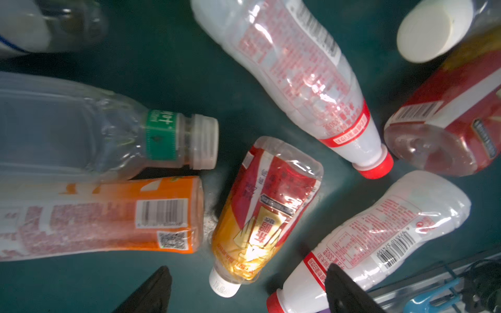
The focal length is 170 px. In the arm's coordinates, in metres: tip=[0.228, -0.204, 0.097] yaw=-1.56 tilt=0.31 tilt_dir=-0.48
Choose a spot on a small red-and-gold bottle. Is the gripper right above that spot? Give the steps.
Small red-and-gold bottle: pixel (264, 211)
Going straight down, the gripper lands at: (238, 235)
Offset right in the picture ≈ 0.018 m
Offset up in the picture ≈ 0.018 m
Picture right, in the arm's axes = (cos(yaw), sin(yaw)) = (cos(-1.56), sin(-1.56)) = (0.011, -1.000)
Picture up, in the arm's axes = (-sin(yaw), cos(yaw)) = (1.000, 0.011)
Move = offset right × picture right + offset up × picture up = 0.018 × (0.011, -1.000) + 0.018 × (1.000, 0.011) = (0.018, -0.018) m
Target = tip + move = (0.228, -0.204) + (0.018, -0.018) = (0.246, -0.222) m
Length of the move = √(0.018² + (-0.018)²) = 0.025 m
Lined up (within 0.02 m)? 0.025 ≥ 0.02, so no
